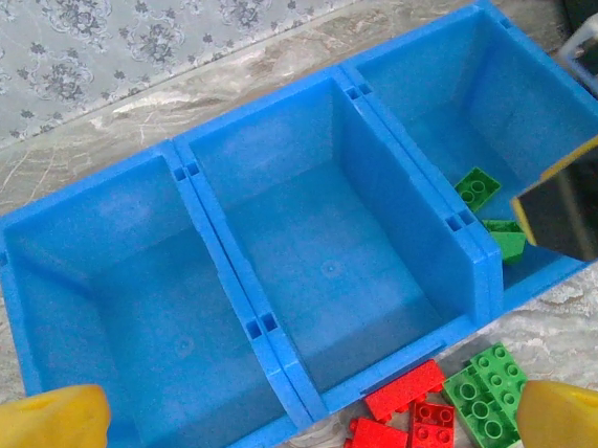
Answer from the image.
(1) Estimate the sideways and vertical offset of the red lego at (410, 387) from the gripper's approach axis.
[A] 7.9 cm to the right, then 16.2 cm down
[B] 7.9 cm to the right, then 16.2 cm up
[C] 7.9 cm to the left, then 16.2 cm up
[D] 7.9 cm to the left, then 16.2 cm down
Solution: A
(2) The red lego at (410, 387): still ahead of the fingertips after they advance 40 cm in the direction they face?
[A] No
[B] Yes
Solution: A
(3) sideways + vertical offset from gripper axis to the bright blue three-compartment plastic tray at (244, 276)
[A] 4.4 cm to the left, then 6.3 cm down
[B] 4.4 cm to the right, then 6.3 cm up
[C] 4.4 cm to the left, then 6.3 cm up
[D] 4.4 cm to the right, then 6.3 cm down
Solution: A
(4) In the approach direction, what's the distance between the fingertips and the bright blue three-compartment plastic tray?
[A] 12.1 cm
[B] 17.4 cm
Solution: B
